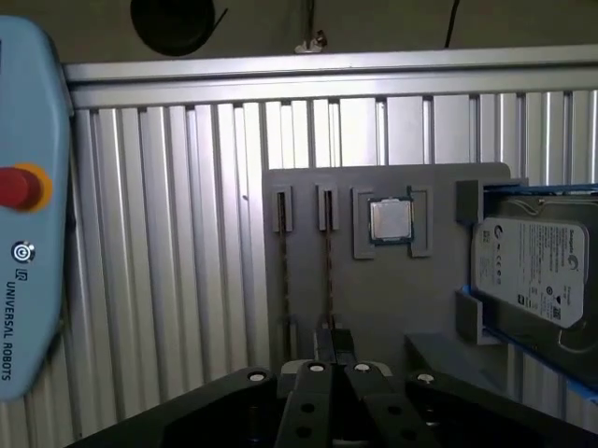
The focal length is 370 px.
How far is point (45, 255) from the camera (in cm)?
28.1
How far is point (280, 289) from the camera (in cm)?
31.1
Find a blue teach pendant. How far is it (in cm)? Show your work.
Location: (28, 234)
Opposite edges: (36, 25), (36, 375)
Size in the image = 375 - 25 = 350 px
True size ≈ 26.9 cm
Depth = focal length * true size / size in the image = 370 * 26.9 / 350 = 28.4 cm
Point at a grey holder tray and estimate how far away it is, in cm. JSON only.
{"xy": [392, 299], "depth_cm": 31.3}
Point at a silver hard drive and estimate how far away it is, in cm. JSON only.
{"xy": [533, 271], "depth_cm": 22.9}
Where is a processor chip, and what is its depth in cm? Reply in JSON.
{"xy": [391, 223], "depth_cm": 29.6}
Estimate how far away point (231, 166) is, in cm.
30.9
